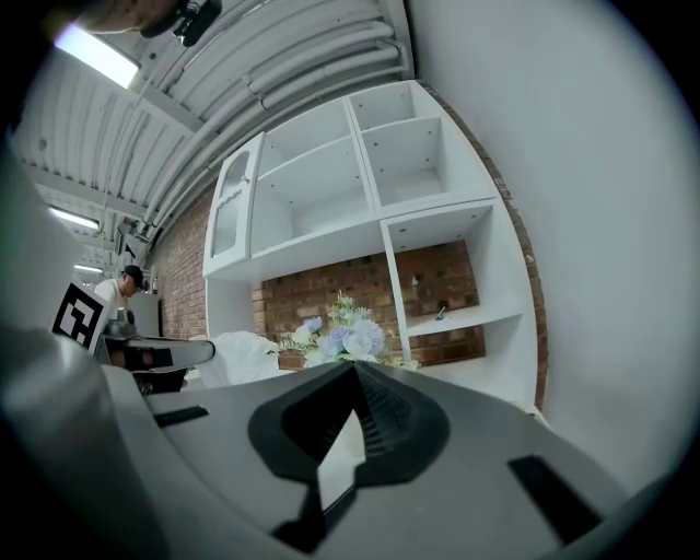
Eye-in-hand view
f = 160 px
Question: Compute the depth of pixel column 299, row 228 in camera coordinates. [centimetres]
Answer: 70.5 cm

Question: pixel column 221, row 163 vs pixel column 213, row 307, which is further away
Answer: Pixel column 221, row 163

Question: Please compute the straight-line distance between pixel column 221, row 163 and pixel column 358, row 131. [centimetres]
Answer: 163.8 cm

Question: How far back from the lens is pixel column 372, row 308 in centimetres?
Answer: 62.7 cm

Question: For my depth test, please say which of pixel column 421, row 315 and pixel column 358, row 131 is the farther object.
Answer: Pixel column 421, row 315

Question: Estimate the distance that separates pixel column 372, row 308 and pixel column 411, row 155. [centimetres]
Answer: 59.2 cm

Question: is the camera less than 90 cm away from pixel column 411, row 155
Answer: Yes

